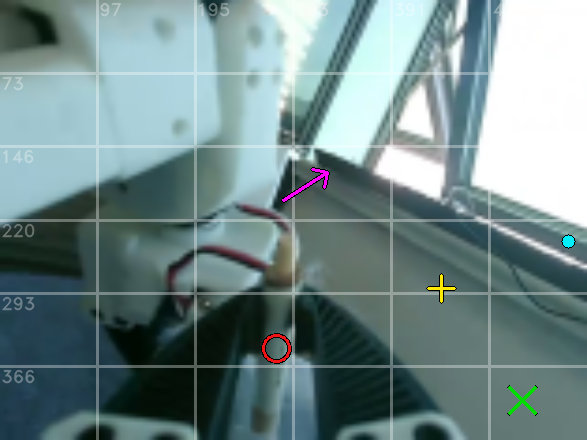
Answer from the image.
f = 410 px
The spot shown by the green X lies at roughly 15.5 inches from the camera.
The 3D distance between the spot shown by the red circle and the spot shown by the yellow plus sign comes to 14.6 inches.
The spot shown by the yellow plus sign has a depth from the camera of 18.2 inches.
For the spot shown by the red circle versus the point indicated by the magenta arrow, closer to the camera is the spot shown by the red circle.
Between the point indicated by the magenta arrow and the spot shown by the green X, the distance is 13.3 inches.
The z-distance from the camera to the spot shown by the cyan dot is 26.7 inches.
